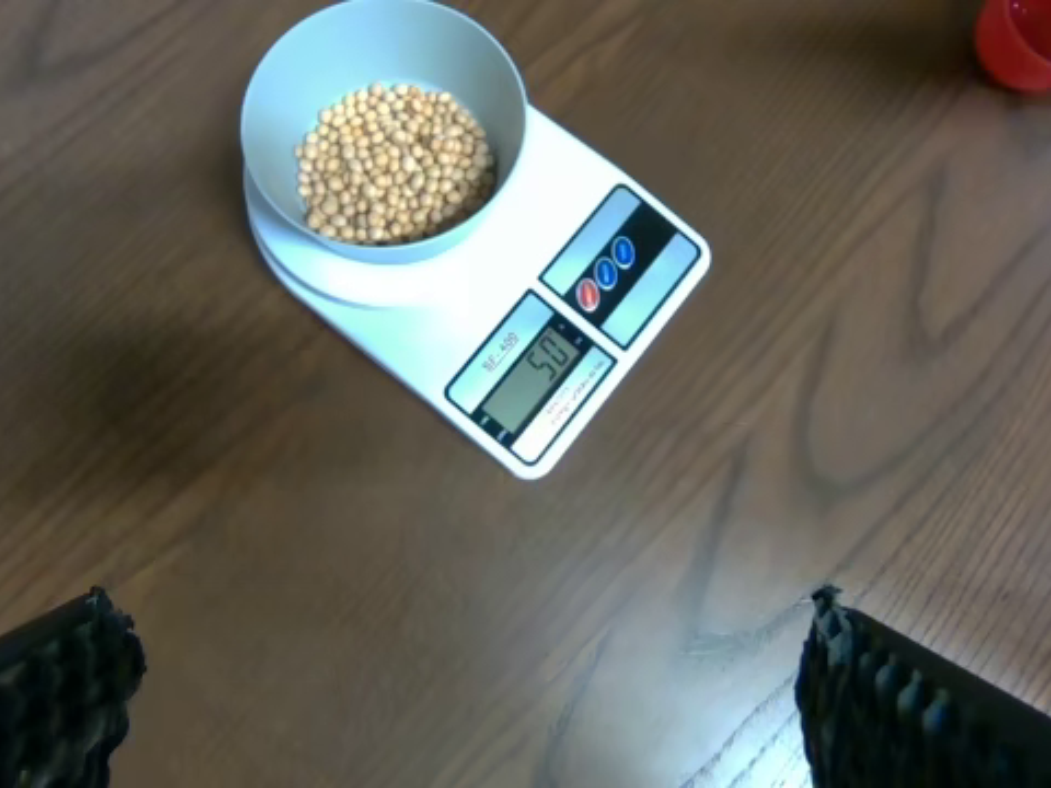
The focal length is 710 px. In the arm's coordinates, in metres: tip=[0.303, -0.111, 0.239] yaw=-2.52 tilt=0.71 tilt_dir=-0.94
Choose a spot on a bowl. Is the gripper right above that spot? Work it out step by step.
Bowl: at (388, 42)
Spot straight below the gripper: (473, 596)
Offset right in the image ≈ -0.041 m
Offset up in the image ≈ 0.246 m
Image right, in the arm's axes = (cos(yaw), sin(yaw)) = (cos(-2.52), sin(-2.52)) = (-0.813, -0.582)
Image up, in the arm's axes = (-sin(yaw), cos(yaw)) = (0.582, -0.813)
Move = offset right × image right + offset up × image up = -0.041 × (-0.813, -0.582) + 0.246 × (0.582, -0.813) = (0.177, -0.176) m
Target = tip + move = (0.303, -0.111) + (0.177, -0.176) = (0.480, -0.287) m
Length of the move = √(0.177² + (-0.176)²) = 0.250 m
Lined up (within 0.02 m)? 0.250 ≥ 0.02, so no
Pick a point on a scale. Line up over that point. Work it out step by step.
Scale: at (509, 325)
Spot straight below the gripper: (473, 596)
Offset right in the image ≈ 0.016 m
Offset up in the image ≈ 0.126 m
Image right, in the arm's axes = (cos(yaw), sin(yaw)) = (cos(-2.52), sin(-2.52)) = (-0.813, -0.582)
Image up, in the arm's axes = (-sin(yaw), cos(yaw)) = (0.582, -0.813)
Move = offset right × image right + offset up × image up = 0.016 × (-0.813, -0.582) + 0.126 × (0.582, -0.813) = (0.060, -0.112) m
Target = tip + move = (0.303, -0.111) + (0.060, -0.112) = (0.363, -0.223) m
Length of the move = √(0.060² + (-0.112)²) = 0.127 m
Lined up before the move (within 0.02 m)? 0.127 ≥ 0.02, so no
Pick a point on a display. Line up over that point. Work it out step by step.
Display: at (539, 371)
Spot straight below the gripper: (473, 596)
Offset right in the image ≈ 0.031 m
Offset up in the image ≈ 0.105 m
Image right, in the arm's axes = (cos(yaw), sin(yaw)) = (cos(-2.52), sin(-2.52)) = (-0.813, -0.582)
Image up, in the arm's axes = (-sin(yaw), cos(yaw)) = (0.582, -0.813)
Move = offset right × image right + offset up × image up = 0.031 × (-0.813, -0.582) + 0.105 × (0.582, -0.813) = (0.036, -0.103) m
Target = tip + move = (0.303, -0.111) + (0.036, -0.103) = (0.339, -0.214) m
Length of the move = √(0.036² + (-0.103)²) = 0.109 m
Lined up before the move (within 0.02 m)? 0.109 ≥ 0.02, so no
